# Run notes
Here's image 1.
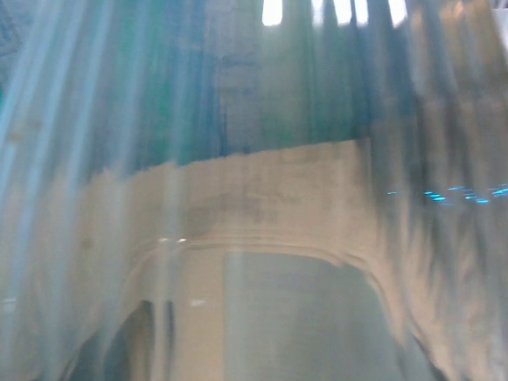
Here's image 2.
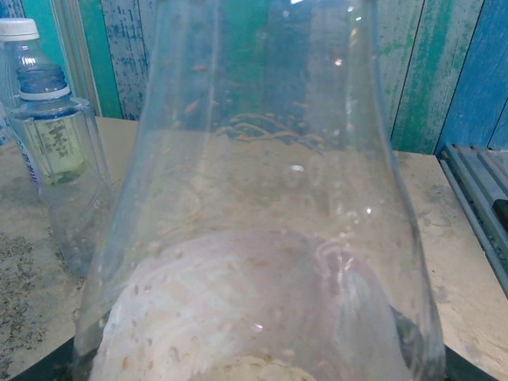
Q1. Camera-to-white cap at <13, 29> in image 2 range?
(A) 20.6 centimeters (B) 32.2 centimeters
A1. B

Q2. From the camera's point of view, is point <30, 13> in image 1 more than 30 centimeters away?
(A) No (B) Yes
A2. B

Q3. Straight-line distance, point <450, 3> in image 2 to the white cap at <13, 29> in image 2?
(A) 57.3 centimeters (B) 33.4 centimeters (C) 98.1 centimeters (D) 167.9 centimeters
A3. A

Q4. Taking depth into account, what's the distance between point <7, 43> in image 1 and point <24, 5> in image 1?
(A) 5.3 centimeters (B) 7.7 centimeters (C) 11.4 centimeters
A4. B

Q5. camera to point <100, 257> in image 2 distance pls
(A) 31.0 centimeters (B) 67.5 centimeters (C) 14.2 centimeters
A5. A

